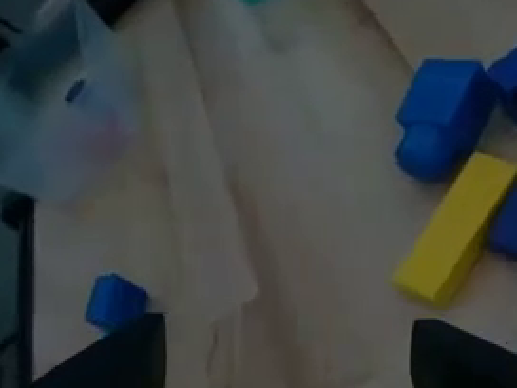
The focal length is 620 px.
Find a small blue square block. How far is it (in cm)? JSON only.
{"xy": [120, 297], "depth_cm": 39.3}
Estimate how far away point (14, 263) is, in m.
0.545
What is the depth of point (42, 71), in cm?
62.3
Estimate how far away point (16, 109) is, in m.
0.615
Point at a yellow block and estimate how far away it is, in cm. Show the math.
Position in the image: (432, 274)
Edges: (417, 295), (504, 161)
Span in pixels = sqrt((504 - 417)**2 + (295 - 161)**2) = 160 px
Actual span ~ 7.5 cm
Depth = focal length * actual span / span in pixels = 620 * 7.5 / 160 = 29.1 cm
